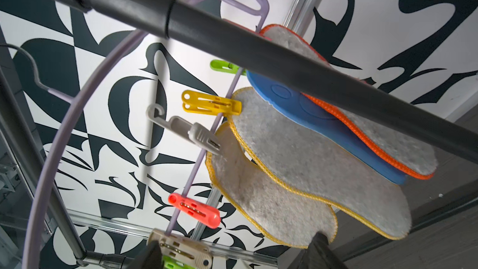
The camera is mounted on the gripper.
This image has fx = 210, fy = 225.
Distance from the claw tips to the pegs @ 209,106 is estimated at 12.1 centimetres.
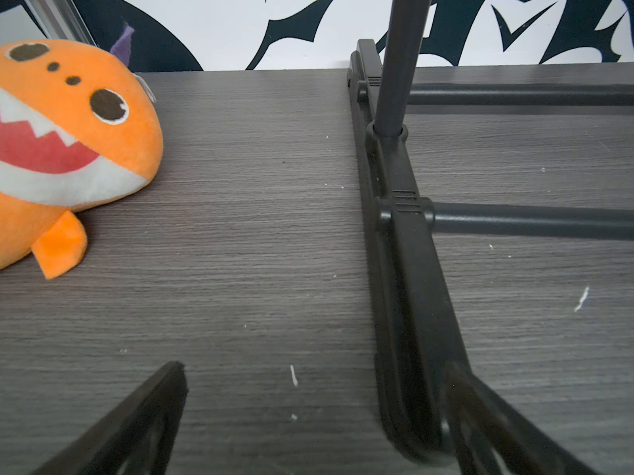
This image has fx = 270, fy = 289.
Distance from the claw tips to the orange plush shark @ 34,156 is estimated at 20.6 centimetres.
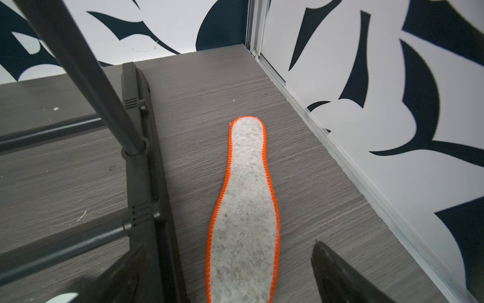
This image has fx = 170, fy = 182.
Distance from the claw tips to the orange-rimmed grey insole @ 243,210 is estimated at 9.8 centimetres.
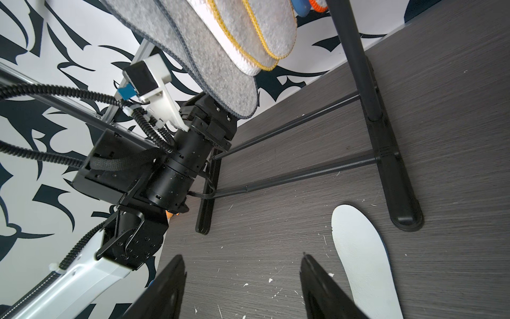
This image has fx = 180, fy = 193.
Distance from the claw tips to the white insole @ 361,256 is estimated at 30.4 centimetres.
